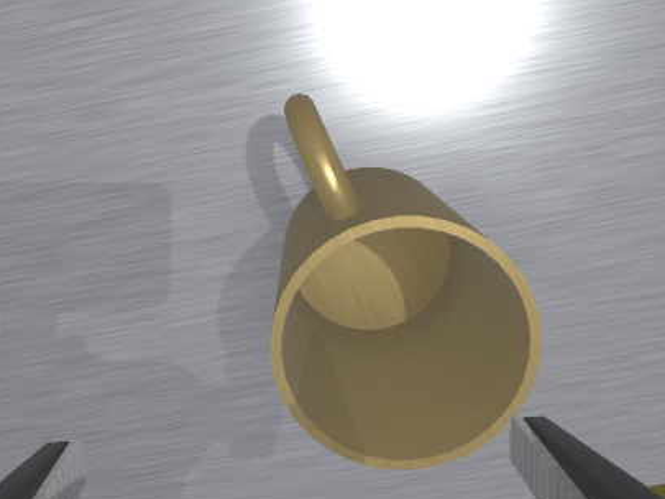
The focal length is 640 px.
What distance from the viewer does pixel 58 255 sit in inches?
10.57

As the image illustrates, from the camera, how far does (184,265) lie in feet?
0.892

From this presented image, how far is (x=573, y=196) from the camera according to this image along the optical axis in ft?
0.890

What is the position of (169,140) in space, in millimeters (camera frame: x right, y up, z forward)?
(-67, 45, 258)

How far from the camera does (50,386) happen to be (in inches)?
11.14

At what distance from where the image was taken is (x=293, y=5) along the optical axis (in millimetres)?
247

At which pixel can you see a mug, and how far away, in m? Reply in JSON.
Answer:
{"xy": [394, 315], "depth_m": 0.277}

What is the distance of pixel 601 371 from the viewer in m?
0.291

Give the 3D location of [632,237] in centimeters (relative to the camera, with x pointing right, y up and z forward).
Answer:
(12.5, 0.6, 27.7)

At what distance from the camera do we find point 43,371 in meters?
0.281

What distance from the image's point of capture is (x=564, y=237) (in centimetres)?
27.5
